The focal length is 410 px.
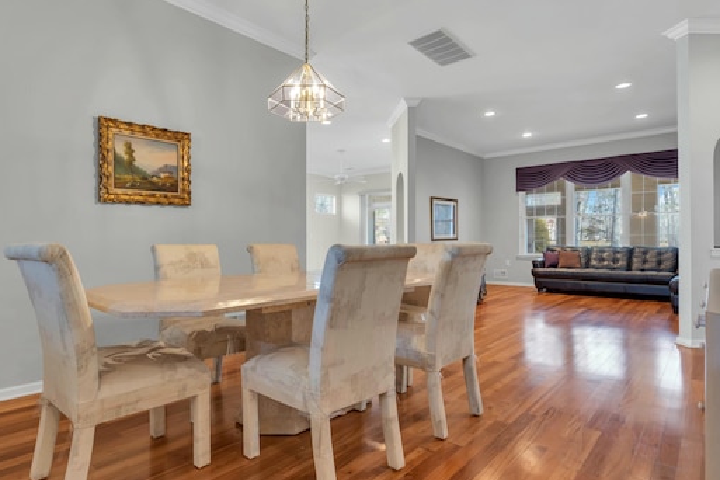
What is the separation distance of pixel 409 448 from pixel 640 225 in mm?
7405

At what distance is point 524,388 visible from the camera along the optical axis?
2725 mm

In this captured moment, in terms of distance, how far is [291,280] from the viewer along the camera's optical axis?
7.24ft

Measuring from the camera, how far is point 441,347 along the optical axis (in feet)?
6.49

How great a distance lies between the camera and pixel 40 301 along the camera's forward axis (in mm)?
1367

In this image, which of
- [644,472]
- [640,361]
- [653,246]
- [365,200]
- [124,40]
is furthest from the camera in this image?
[365,200]

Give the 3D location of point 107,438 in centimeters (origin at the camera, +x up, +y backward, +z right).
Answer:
(-96, -185, -122)

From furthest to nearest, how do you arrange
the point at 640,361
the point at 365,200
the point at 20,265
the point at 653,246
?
1. the point at 365,200
2. the point at 653,246
3. the point at 640,361
4. the point at 20,265

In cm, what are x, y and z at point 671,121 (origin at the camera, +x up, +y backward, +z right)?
(184, -684, 482)

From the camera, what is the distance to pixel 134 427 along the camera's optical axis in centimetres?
198

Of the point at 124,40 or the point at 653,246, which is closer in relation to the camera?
the point at 124,40

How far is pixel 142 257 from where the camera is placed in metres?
2.85

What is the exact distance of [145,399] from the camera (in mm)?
1431

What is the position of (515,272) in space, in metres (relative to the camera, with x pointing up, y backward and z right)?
(-0.68, -8.56, 3.12)

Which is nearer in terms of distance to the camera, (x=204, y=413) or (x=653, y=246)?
(x=204, y=413)

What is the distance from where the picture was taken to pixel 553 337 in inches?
163

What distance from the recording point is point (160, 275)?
2.36 m

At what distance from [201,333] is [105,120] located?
164 cm

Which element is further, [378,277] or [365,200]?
[365,200]

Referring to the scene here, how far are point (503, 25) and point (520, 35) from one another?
285 millimetres

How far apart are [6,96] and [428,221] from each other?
19.6 ft

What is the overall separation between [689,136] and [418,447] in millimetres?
3678

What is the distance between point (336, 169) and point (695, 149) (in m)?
7.38
